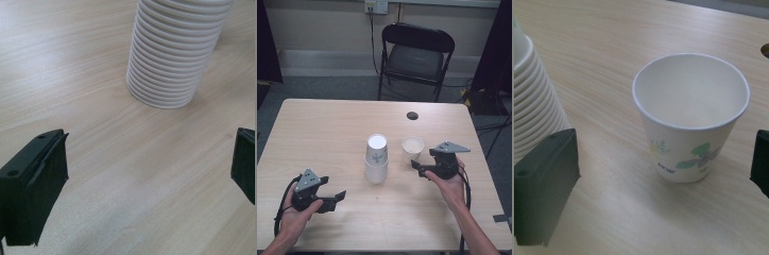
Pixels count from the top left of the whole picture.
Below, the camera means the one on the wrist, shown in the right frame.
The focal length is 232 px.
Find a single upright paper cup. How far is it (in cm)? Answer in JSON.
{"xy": [692, 114], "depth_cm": 19.8}
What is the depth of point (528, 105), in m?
0.154
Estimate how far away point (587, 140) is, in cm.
22.4
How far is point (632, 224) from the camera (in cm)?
16.9
